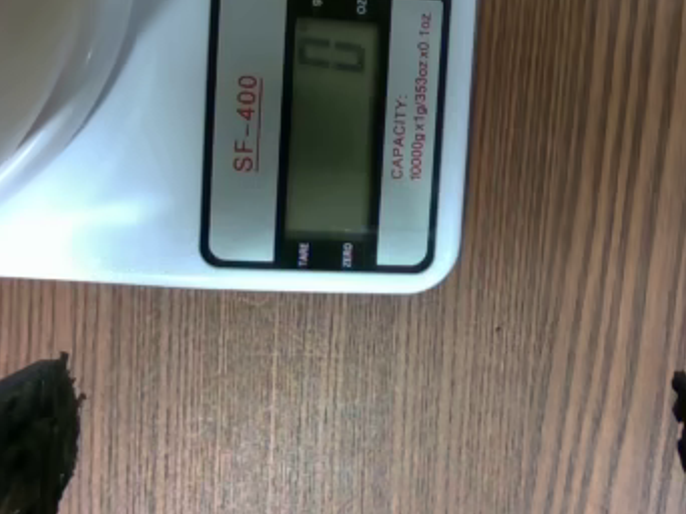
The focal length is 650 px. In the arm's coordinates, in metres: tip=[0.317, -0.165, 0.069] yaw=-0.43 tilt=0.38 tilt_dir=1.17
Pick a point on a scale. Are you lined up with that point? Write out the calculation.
Scale: pixel (257, 171)
Where the gripper would land: (394, 291)
Gap right in the picture ≈ -0.032 m
Gap up in the picture ≈ 0.029 m
Picture right, in the arm's axes = (cos(yaw), sin(yaw)) = (cos(-0.43), sin(-0.43)) = (0.909, -0.417)
Picture up, in the arm's axes = (-sin(yaw), cos(yaw)) = (0.417, 0.909)
Move = gap right × picture right + gap up × picture up = -0.032 × (0.909, -0.417) + 0.029 × (0.417, 0.909) = (-0.017, 0.040) m
New position = tip + move = (0.317, -0.165) + (-0.017, 0.040) = (0.300, -0.125) m
Length of the move = √((-0.017)² + 0.040²) = 0.043 m
Lined up (within 0.02 m)? 0.043 ≥ 0.02, so no
